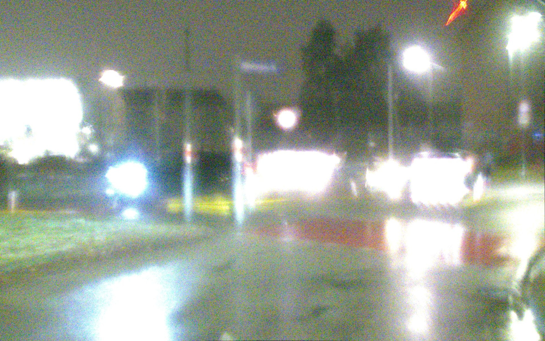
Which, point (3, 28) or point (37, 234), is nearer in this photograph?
point (3, 28)

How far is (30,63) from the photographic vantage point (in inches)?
509

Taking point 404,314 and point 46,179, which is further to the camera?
point 46,179

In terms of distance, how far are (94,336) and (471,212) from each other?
22.2m

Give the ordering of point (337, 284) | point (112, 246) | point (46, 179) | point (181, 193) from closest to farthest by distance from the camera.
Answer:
point (337, 284) < point (112, 246) < point (181, 193) < point (46, 179)

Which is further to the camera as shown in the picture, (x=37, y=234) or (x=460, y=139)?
(x=460, y=139)

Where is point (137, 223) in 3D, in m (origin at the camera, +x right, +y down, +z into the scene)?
(-2.53, 1.06, 18.45)

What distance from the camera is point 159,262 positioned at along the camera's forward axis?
13.3m

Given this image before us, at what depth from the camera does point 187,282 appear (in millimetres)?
11282

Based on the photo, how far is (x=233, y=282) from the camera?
11.3m

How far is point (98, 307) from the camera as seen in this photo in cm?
942

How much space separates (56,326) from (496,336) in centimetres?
382

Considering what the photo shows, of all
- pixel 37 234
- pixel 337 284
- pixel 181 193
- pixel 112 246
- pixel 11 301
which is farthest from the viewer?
pixel 181 193

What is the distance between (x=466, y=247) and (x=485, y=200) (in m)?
1.68

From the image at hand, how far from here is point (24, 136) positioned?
33.2 m

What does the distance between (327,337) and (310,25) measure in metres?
30.3

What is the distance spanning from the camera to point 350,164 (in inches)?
2541

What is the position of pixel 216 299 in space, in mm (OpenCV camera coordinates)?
(-549, 1336, 9911)

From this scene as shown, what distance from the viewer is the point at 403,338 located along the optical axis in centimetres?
811

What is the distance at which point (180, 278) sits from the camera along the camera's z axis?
11.7 m

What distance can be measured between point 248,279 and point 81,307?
2583mm

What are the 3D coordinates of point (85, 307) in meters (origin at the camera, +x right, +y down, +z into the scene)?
(-1.81, 1.36, 9.50)

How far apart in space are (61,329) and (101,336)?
0.42 metres
